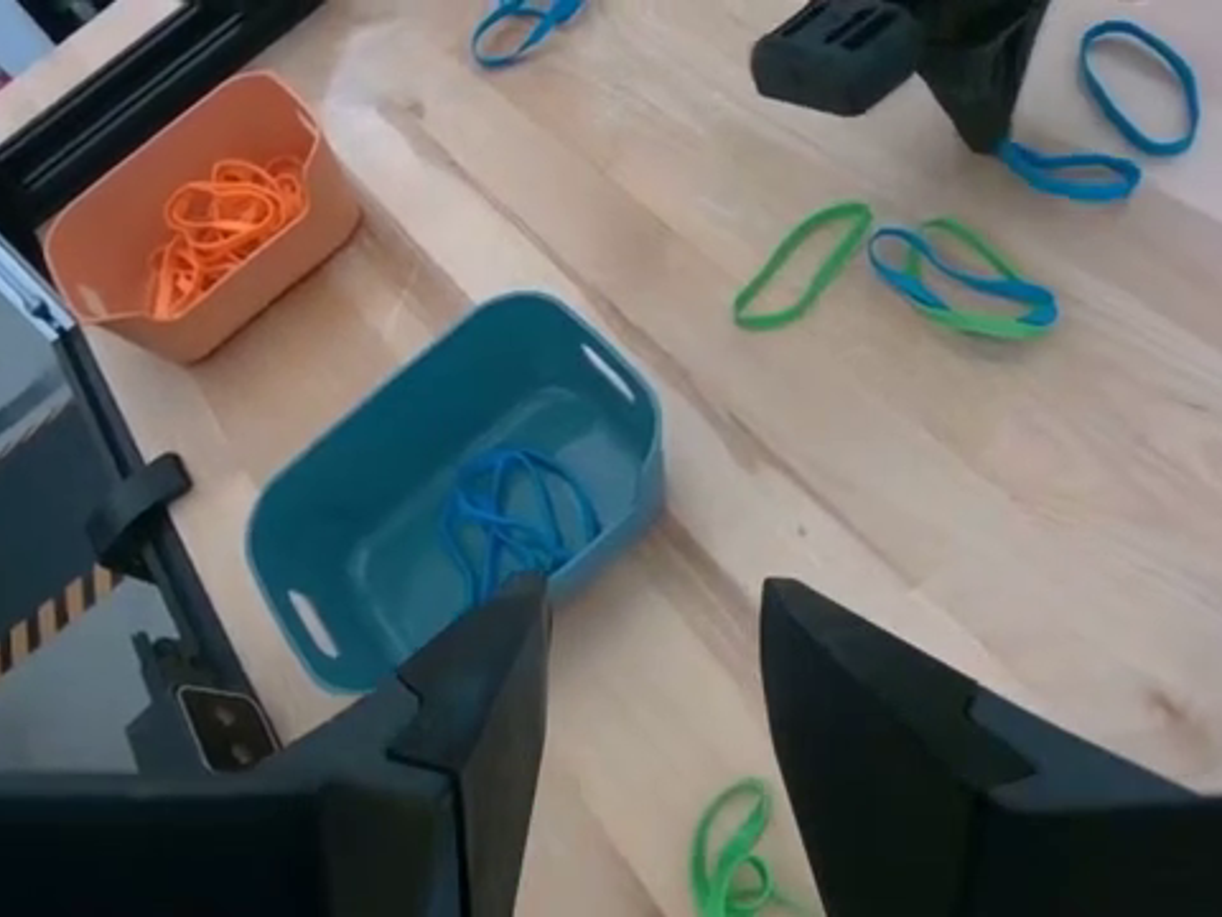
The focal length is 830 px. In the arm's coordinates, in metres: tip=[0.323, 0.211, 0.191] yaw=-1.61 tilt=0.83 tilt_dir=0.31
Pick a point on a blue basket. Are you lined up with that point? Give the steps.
Blue basket: pixel (456, 485)
Where the gripper would land if lowered straight down: (819, 738)
Offset right in the image: about -0.139 m
Offset up in the image: about 0.108 m
Image right, in the arm's axes = (cos(yaw), sin(yaw)) = (cos(-1.61), sin(-1.61)) = (-0.039, -0.999)
Image up, in the arm's axes = (-sin(yaw), cos(yaw)) = (0.999, -0.039)
Move = offset right * image right + offset up * image up = -0.139 * (-0.039, -0.999) + 0.108 * (0.999, -0.039) = (0.113, 0.135) m
New position = tip + move = (0.323, 0.211) + (0.113, 0.135) = (0.436, 0.346) m
Length of the move = sqrt(0.113^2 + 0.135^2) = 0.176 m
Lined up (within 0.02 m)? 0.176 >= 0.02, so no
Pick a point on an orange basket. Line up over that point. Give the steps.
Orange basket: pixel (202, 205)
Where the gripper would land if lowered straight down: (819, 738)
Offset right in the image: about -0.296 m
Offset up in the image: about 0.285 m
Image right, in the arm's axes = (cos(yaw), sin(yaw)) = (cos(-1.61), sin(-1.61)) = (-0.039, -0.999)
Image up, in the arm's axes = (-sin(yaw), cos(yaw)) = (0.999, -0.039)
Move = offset right * image right + offset up * image up = -0.296 * (-0.039, -0.999) + 0.285 * (0.999, -0.039) = (0.296, 0.285) m
New position = tip + move = (0.323, 0.211) + (0.296, 0.285) = (0.619, 0.496) m
Length of the move = sqrt(0.296^2 + 0.285^2) = 0.411 m
Already lined up (within 0.02 m)? 0.411 >= 0.02, so no
